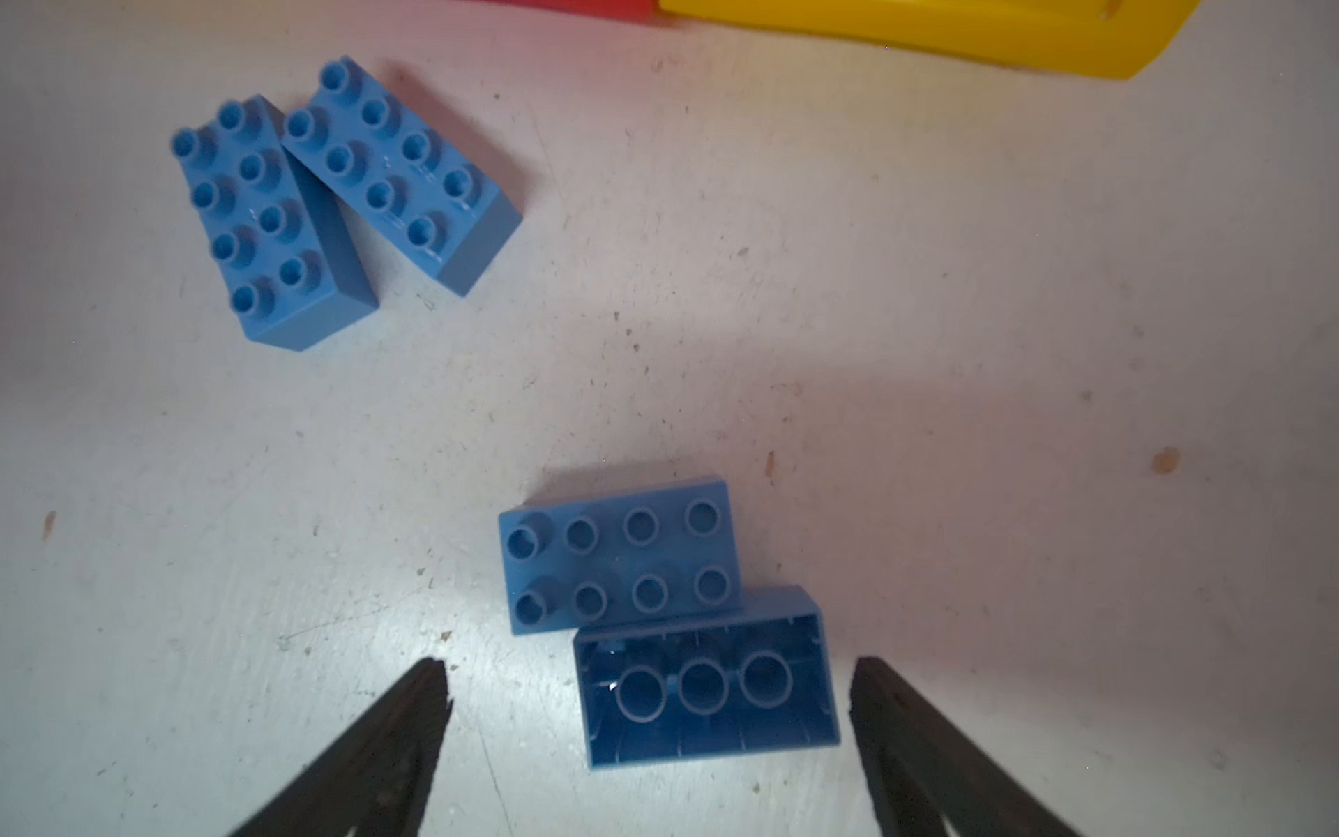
What is the longest dimension of the studs-up blue brick at (x=618, y=555)?
a: 2.6 cm
b: 6.3 cm
c: 4.0 cm
b
Determine the distance from the upside-down blue brick at (x=706, y=689) to the studs-up blue brick at (x=618, y=555).
a: 2.8 cm
b: 4.0 cm
b
Can you tell how far the studs-up blue brick at (x=618, y=555) is from the camera?
a: 12.7 cm
b: 21.9 cm
a
